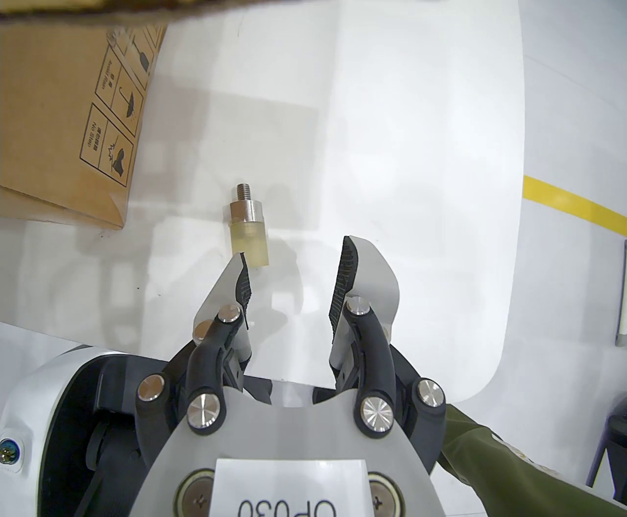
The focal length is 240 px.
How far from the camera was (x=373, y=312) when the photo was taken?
87 mm

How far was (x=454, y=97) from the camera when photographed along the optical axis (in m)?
0.201

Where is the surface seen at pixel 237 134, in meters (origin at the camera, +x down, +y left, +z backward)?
(-0.097, 0.046, -0.185)

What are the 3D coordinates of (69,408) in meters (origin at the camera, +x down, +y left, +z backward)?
(0.288, 0.428, -0.428)

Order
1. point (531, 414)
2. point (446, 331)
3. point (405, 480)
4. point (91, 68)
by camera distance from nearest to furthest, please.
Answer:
point (405, 480), point (91, 68), point (446, 331), point (531, 414)

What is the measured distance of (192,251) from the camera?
17.8 centimetres

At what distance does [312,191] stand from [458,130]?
15.3 centimetres

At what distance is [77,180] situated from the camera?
120 mm

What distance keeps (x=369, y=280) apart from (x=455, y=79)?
24.5 centimetres

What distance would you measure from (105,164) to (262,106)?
120mm

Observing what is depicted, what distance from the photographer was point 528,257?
2.774 ft

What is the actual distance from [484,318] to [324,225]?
16.2cm

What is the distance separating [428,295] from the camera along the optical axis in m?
0.188

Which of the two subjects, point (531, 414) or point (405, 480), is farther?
point (531, 414)

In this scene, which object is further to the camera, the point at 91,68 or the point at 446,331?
the point at 446,331

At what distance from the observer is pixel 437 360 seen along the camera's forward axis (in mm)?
187

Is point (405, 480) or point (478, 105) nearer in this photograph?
point (405, 480)

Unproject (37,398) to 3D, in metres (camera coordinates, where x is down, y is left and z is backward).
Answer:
(0.264, 0.480, -0.412)

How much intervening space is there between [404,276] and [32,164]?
0.228 meters

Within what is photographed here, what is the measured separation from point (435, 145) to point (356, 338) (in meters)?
0.201

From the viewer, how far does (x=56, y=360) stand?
0.460 m

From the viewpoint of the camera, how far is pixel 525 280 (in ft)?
2.756

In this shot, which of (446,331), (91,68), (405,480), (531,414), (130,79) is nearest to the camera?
(405,480)
